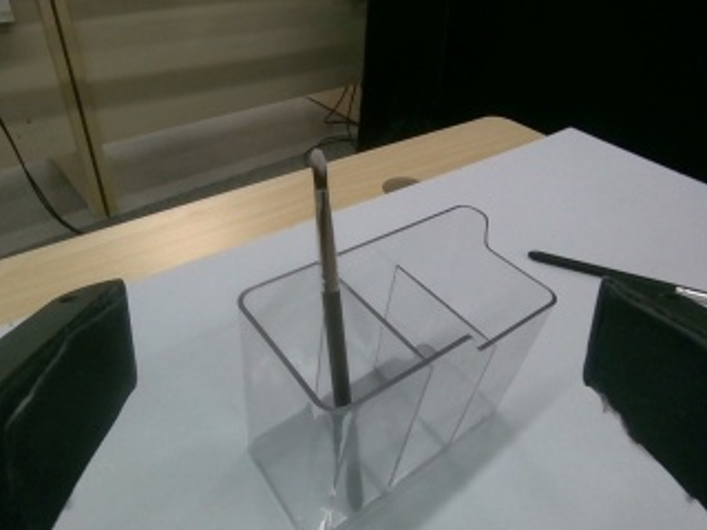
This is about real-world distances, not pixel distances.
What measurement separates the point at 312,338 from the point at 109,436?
0.116 m

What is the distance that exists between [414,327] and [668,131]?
39.03 inches

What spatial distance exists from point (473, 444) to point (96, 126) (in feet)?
4.397

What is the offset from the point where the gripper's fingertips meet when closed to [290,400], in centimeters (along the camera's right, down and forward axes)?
(-2.1, 3.7, 4.4)

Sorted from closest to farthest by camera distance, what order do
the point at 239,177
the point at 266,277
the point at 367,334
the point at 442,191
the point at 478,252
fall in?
1. the point at 367,334
2. the point at 478,252
3. the point at 266,277
4. the point at 442,191
5. the point at 239,177

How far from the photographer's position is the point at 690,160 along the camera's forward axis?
3.162 ft

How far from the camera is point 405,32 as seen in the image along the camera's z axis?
4.221ft

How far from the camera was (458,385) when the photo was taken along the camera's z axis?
19.3cm

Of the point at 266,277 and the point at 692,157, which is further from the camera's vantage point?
the point at 692,157

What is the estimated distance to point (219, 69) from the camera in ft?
4.632

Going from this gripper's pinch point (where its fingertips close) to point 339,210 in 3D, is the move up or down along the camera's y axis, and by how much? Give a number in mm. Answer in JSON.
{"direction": "up", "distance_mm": 53}

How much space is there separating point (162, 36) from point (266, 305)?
1.330 metres

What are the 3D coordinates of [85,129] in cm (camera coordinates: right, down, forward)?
(-72.3, -36.6, 122.6)

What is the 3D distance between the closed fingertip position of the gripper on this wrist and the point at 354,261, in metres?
0.091

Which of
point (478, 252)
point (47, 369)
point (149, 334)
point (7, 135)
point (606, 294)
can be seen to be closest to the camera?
point (47, 369)

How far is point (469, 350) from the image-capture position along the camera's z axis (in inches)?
6.96

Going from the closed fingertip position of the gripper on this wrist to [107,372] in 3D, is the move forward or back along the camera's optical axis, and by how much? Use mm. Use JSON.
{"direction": "back", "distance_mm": 38}

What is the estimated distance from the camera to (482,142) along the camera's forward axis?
0.584 metres

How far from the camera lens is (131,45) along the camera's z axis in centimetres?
120.5

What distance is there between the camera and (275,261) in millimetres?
342

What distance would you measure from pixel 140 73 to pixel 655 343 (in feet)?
4.731

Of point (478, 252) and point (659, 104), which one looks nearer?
point (478, 252)

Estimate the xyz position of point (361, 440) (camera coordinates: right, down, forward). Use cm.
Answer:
(0.2, 5.9, 16.2)

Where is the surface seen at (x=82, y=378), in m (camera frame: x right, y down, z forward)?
(-0.041, 0.017, 0.069)

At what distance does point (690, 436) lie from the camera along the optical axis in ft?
0.242

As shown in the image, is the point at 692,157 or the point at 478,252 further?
the point at 692,157

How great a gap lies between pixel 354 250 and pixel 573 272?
0.781 ft
